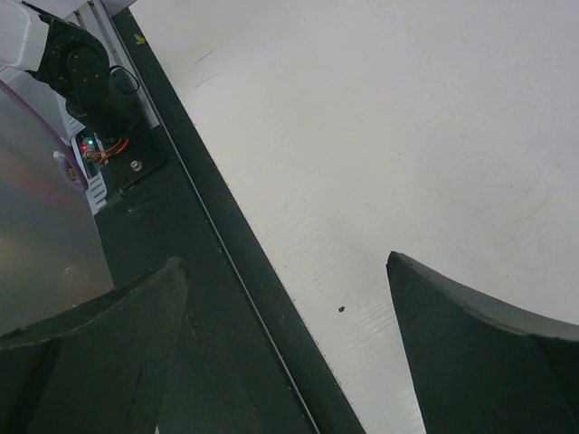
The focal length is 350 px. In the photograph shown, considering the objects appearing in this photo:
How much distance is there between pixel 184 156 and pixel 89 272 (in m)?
0.18

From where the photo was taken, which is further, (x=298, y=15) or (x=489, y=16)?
(x=298, y=15)

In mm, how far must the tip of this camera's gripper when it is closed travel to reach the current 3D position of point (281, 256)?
205

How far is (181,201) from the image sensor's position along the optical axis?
40.7cm

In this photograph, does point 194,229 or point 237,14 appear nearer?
point 194,229

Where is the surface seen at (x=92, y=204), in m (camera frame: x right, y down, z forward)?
(-0.251, -0.022, 0.444)

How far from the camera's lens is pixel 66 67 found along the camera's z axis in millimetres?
358

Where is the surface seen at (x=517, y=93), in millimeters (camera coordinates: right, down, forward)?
(222, -126, 343)

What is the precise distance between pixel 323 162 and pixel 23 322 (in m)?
0.39

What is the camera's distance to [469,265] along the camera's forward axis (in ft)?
0.99

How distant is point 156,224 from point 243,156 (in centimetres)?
12.7

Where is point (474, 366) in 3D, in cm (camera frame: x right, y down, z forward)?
(4.2, 3.3, 8.0)

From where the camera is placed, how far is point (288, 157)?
1.284 feet

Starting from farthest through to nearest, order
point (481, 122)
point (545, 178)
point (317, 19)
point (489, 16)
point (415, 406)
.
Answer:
point (317, 19) > point (489, 16) > point (481, 122) > point (545, 178) > point (415, 406)

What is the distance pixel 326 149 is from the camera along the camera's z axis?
38.1 cm

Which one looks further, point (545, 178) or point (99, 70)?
point (99, 70)

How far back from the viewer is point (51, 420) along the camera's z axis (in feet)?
0.22

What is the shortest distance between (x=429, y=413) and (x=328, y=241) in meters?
0.24

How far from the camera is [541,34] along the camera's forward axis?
14.06 inches

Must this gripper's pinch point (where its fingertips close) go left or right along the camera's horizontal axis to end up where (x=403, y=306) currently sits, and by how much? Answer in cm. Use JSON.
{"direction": "right", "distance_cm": 4.3}

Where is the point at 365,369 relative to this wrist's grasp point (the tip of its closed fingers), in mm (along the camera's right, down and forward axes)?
(64, 107, 148)

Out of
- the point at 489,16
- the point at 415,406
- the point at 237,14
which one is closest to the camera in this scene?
the point at 415,406

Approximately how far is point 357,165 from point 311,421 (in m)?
0.24

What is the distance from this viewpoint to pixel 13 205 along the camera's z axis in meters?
0.49

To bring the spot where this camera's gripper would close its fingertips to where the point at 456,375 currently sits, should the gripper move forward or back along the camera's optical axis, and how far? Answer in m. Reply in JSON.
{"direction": "back", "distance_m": 0.060}

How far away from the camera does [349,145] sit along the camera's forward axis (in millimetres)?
375

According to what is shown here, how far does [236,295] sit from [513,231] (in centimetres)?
25.8
